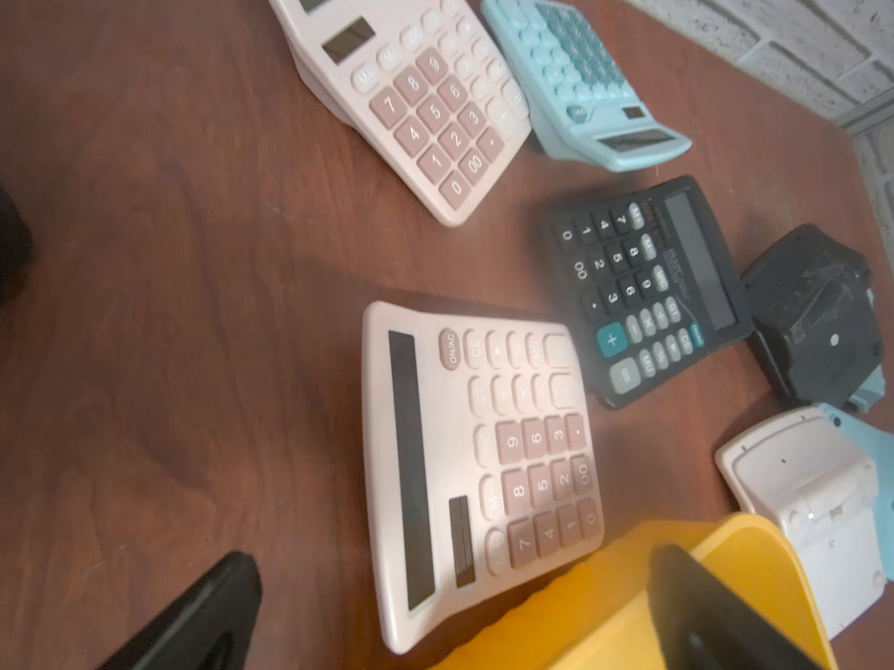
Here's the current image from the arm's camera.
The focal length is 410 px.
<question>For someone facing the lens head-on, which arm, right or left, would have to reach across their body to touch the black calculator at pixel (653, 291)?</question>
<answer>right</answer>
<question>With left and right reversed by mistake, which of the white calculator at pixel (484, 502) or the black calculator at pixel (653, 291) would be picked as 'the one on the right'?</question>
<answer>the white calculator</answer>
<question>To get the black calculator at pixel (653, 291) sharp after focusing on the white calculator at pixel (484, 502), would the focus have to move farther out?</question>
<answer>yes</answer>
